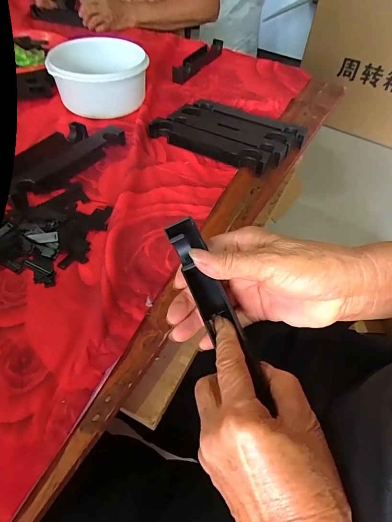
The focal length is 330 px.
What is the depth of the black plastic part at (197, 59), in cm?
71.5
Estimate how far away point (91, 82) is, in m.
0.538
